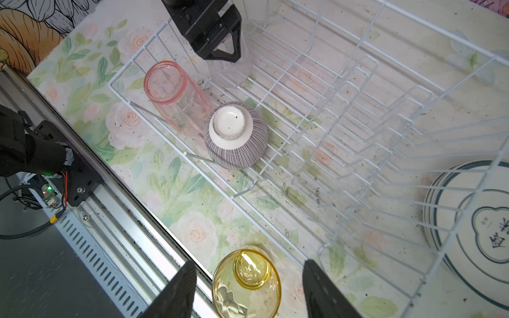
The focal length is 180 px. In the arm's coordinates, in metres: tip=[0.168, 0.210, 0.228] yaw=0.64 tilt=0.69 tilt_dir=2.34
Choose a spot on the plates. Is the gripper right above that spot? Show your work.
Plates: at (451, 198)
Where the gripper would land: (261, 228)
Error right in the picture ≈ 0.275 m
Error up in the picture ≈ 0.042 m
Picture right, in the arm's axes = (cos(yaw), sin(yaw)) = (cos(0.64), sin(0.64)) = (0.802, 0.597)
Picture up, in the arm's axes = (-sin(yaw), cos(yaw)) = (-0.597, 0.802)
Move = error right × picture right + error up × picture up = 0.275 × (0.802, 0.597) + 0.042 × (-0.597, 0.802) = (0.195, 0.198) m
Goal = tip + move = (0.168, 0.210) + (0.195, 0.198) = (0.363, 0.408) m
Length of the move = √(0.195² + 0.198²) = 0.278 m
Lined up (within 0.02 m)? 0.278 ≥ 0.02, so no
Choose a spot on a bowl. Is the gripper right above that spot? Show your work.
Bowl: at (236, 138)
Where the gripper would land: (261, 228)
Error right in the picture ≈ -0.031 m
Error up in the picture ≈ 0.125 m
Picture right, in the arm's axes = (cos(yaw), sin(yaw)) = (cos(0.64), sin(0.64)) = (0.802, 0.597)
Picture up, in the arm's axes = (-sin(yaw), cos(yaw)) = (-0.597, 0.802)
Move = error right × picture right + error up × picture up = -0.031 × (0.802, 0.597) + 0.125 × (-0.597, 0.802) = (-0.099, 0.082) m
Goal = tip + move = (0.168, 0.210) + (-0.099, 0.082) = (0.069, 0.292) m
Length of the move = √((-0.099)² + 0.082²) = 0.129 m
Lined up (within 0.02 m)? 0.129 ≥ 0.02, so no
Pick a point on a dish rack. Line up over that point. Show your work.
Dish rack: at (360, 82)
Where the gripper would land: (261, 228)
Error right in the picture ≈ 0.198 m
Error up in the picture ≈ 0.252 m
Picture right, in the arm's axes = (cos(yaw), sin(yaw)) = (cos(0.64), sin(0.64)) = (0.802, 0.597)
Picture up, in the arm's axes = (-sin(yaw), cos(yaw)) = (-0.597, 0.802)
Move = error right × picture right + error up × picture up = 0.198 × (0.802, 0.597) + 0.252 × (-0.597, 0.802) = (0.008, 0.320) m
Goal = tip + move = (0.168, 0.210) + (0.008, 0.320) = (0.176, 0.530) m
Length of the move = √(0.008² + 0.320²) = 0.320 m
Lined up before moving (within 0.02 m)? 0.320 ≥ 0.02, so no
